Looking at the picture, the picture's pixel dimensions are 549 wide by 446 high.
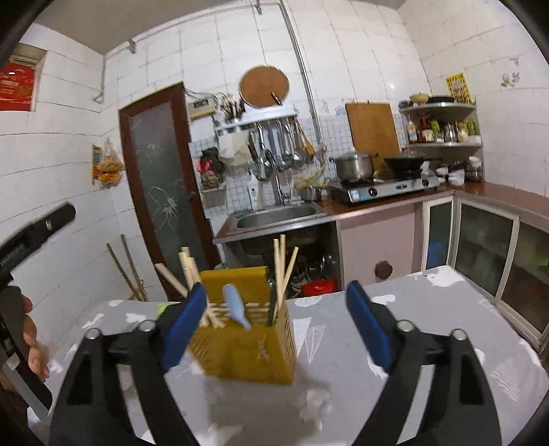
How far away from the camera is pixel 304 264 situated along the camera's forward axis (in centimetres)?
142.3

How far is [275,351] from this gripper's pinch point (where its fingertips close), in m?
0.16

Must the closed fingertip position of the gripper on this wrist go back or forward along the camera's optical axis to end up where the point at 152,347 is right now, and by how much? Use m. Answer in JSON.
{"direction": "back", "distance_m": 0.065}

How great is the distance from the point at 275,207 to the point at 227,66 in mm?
1173

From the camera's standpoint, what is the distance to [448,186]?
1090 millimetres

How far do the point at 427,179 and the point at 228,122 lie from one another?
4.501 feet

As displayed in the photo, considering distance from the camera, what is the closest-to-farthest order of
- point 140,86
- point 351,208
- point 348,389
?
point 348,389 → point 351,208 → point 140,86

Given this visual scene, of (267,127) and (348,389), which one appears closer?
(348,389)

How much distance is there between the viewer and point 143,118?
1324 mm

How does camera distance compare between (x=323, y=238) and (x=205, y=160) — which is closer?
(x=323, y=238)

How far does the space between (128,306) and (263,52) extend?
179.2cm

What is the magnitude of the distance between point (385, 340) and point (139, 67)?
2.17 m

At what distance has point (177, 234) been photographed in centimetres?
160.9

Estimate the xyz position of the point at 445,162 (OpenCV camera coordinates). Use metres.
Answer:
(1.604, -0.589, 1.448)

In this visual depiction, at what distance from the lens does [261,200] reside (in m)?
1.51

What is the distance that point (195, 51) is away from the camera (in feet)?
3.90

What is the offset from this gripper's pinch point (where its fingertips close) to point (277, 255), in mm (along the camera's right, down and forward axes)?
(1, 3, 146)

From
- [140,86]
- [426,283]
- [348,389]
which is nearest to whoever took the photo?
[348,389]

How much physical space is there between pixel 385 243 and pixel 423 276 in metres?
0.81

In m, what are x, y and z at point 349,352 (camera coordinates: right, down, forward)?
(0.119, 0.204, 0.281)

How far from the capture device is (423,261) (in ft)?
3.72

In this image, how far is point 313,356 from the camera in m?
0.29

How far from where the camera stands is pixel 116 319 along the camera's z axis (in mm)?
430

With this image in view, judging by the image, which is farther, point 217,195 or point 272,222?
point 217,195

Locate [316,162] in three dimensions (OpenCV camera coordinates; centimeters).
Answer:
(30.1, -45.7, 146.7)

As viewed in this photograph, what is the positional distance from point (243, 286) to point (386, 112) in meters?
1.78

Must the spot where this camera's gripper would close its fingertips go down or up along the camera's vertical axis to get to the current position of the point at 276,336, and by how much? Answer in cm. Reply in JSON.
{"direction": "down", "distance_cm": 9.2}
